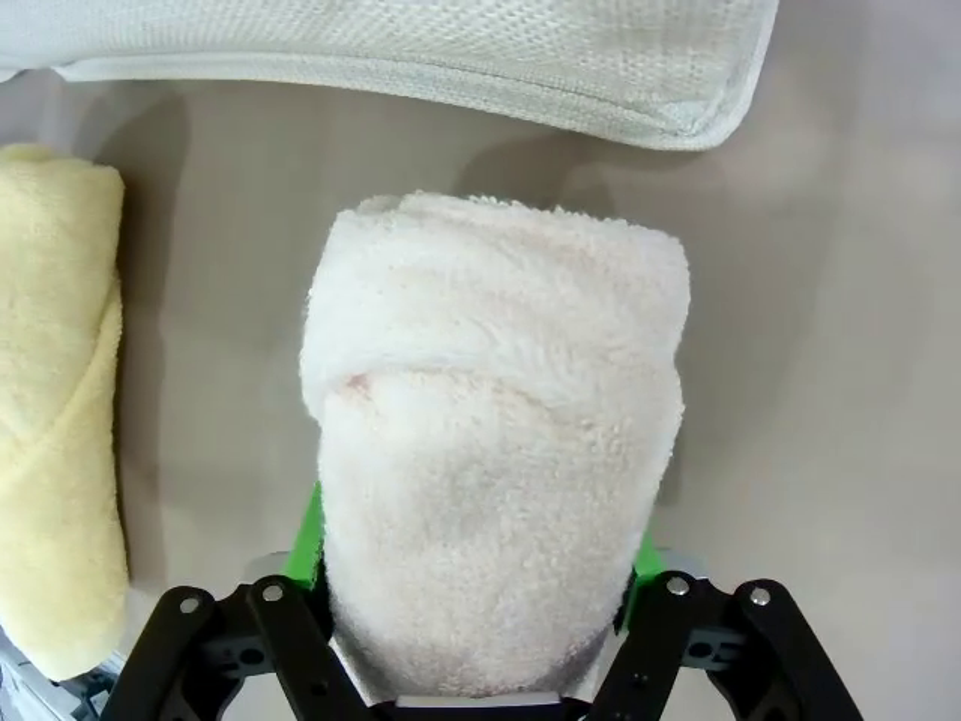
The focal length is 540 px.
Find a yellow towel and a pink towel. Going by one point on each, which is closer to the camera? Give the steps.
Yellow towel: at (60, 407), depth ≈ 14.6 cm
Pink towel: at (496, 422), depth ≈ 8.0 cm
Comparison: 8.0 < 14.6
Answer: pink towel
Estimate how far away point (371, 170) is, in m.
0.145
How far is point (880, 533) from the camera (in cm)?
13.2
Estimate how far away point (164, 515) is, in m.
0.199
